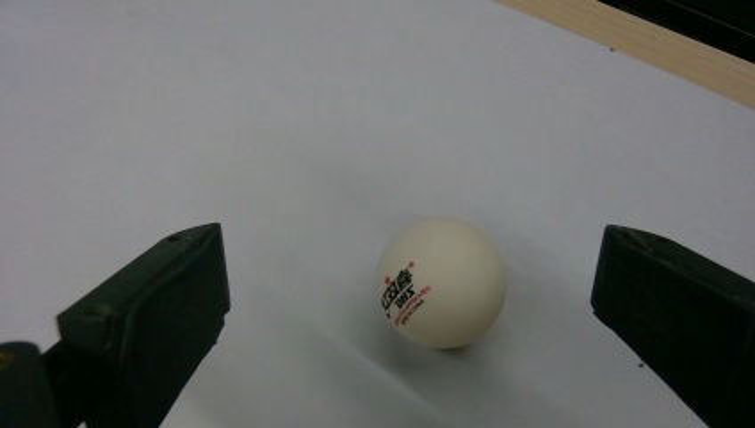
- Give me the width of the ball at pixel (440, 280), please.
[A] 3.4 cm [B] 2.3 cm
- A
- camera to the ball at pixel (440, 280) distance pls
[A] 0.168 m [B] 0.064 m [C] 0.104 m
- C
